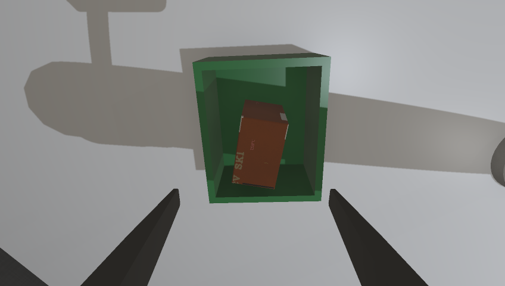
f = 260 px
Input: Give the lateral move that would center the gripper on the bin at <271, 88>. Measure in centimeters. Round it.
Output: For the fingers to line up with the bin at <271, 88>, the hand should shift 2cm to the right.
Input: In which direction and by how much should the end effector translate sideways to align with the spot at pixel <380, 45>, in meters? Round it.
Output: Centering the tool tip on the spot at pixel <380, 45> calls for a sideways translation of 0.13m to the right.
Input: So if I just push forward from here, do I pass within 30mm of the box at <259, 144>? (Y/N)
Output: Y
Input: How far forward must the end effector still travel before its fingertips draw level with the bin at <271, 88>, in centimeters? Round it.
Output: Ignoring sideways offset, the bin at <271, 88> is ahead of the fingertips along the gripper's pointing direction by 14cm.
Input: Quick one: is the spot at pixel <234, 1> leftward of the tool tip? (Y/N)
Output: Y
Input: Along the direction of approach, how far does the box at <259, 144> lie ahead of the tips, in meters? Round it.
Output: In the pointing direction, the distance still to close between the jaws and the box at <259, 144> is 0.07m.
